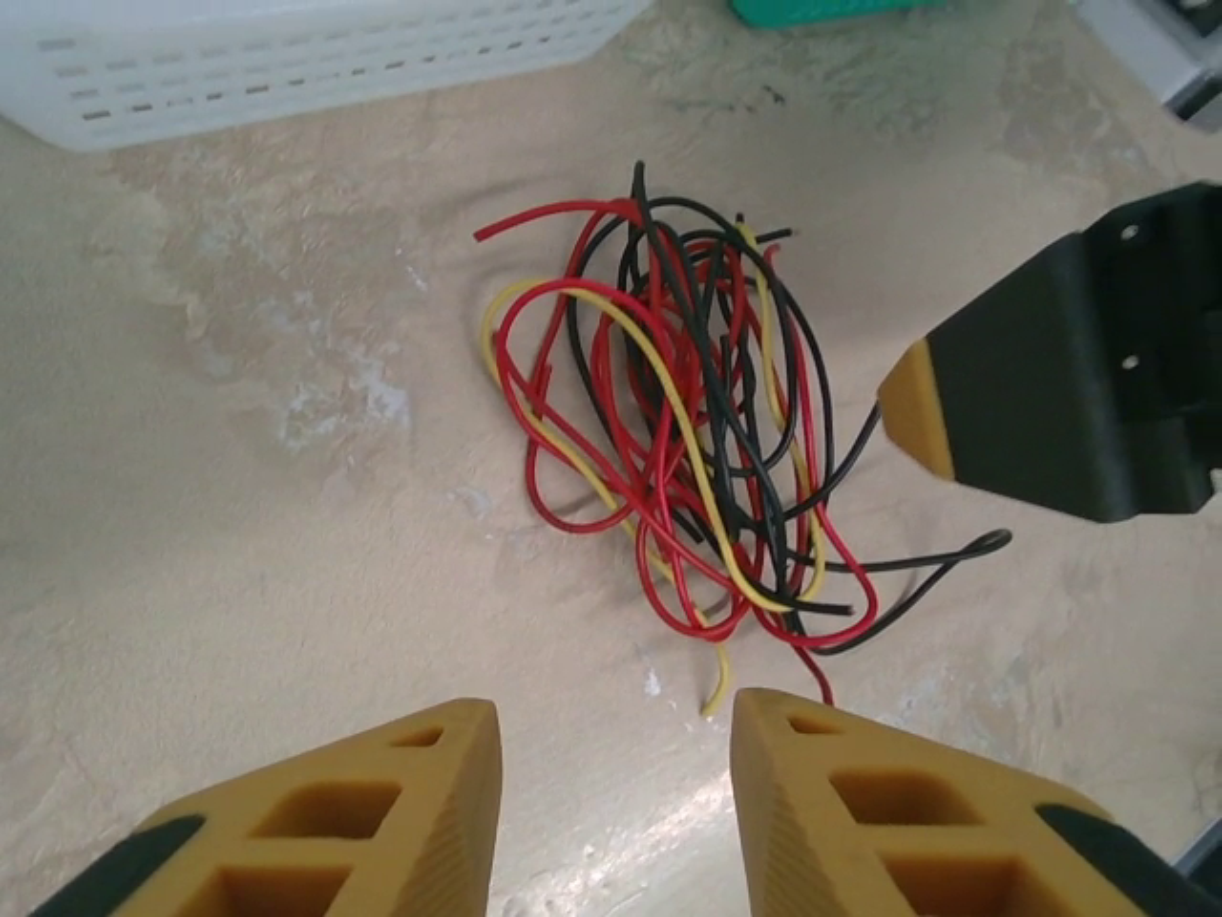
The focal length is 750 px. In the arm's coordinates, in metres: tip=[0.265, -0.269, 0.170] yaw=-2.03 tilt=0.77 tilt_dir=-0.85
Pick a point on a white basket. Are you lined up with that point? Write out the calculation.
White basket: at (100, 75)
Going straight down, the gripper lands at: (438, 670)
Offset right in the picture ≈ -0.096 m
Offset up in the picture ≈ 0.138 m
Picture right, in the arm's axes = (cos(yaw), sin(yaw)) = (cos(-2.03), sin(-2.03)) = (-0.443, -0.896)
Picture up, in the arm's axes = (-sin(yaw), cos(yaw)) = (0.896, -0.443)
Move = offset right × picture right + offset up × picture up = -0.096 × (-0.443, -0.896) + 0.138 × (0.896, -0.443) = (0.166, 0.025) m
Goal = tip + move = (0.265, -0.269) + (0.166, 0.025) = (0.431, -0.244) m
Length of the move = √(0.166² + 0.025²) = 0.168 m
Lined up (within 0.02 m)? 0.168 ≥ 0.02, so no
